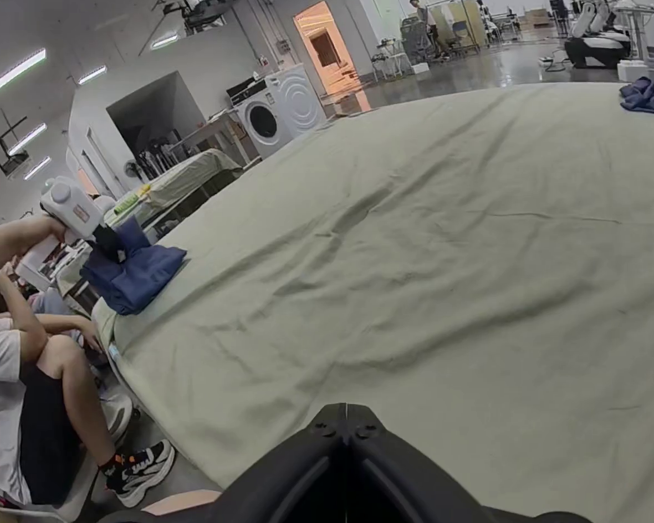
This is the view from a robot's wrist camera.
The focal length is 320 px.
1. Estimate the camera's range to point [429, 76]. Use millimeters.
That's 4505 mm.
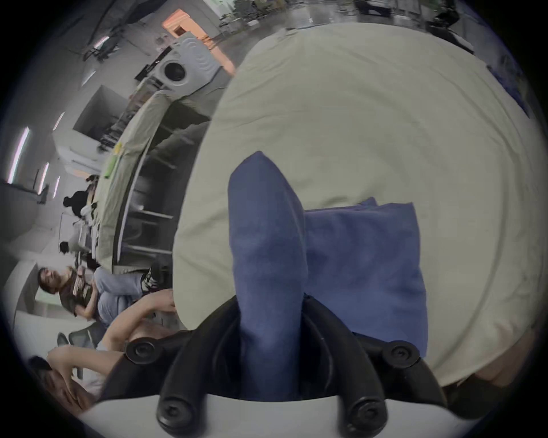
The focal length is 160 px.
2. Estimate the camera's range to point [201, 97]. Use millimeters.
That's 1549 mm.
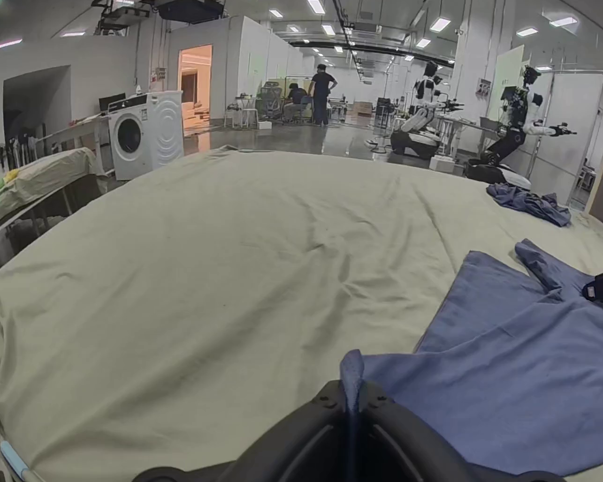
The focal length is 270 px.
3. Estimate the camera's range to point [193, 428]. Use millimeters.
That's 160 mm.
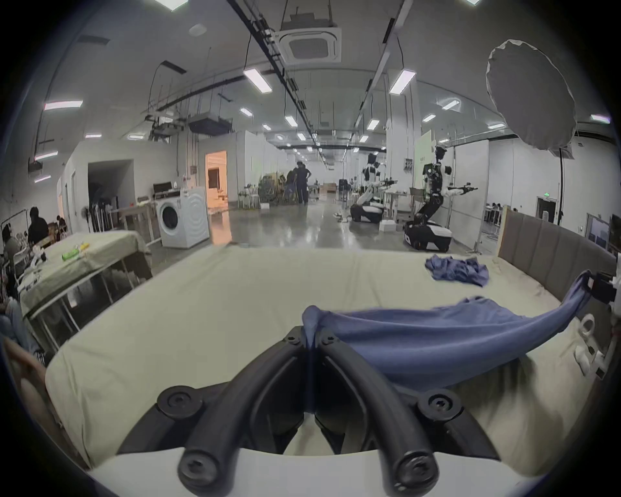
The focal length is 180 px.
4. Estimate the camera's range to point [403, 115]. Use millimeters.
That's 4563 mm.
